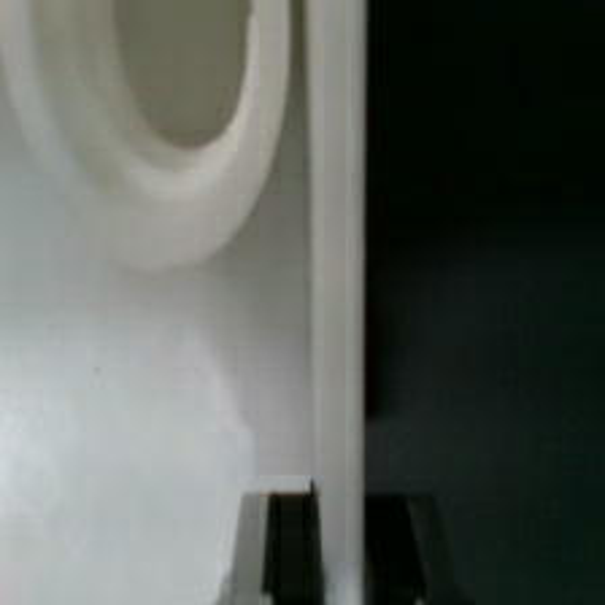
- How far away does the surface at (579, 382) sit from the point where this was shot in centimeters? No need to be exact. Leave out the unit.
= 10
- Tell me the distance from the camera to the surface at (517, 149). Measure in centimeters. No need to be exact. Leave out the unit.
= 9
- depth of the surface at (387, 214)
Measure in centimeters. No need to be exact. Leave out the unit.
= 9
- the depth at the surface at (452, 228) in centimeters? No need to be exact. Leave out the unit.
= 9
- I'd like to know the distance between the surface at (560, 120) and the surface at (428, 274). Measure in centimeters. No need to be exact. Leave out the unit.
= 3
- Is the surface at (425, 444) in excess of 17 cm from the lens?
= No
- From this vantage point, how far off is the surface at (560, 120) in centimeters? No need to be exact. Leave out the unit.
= 9
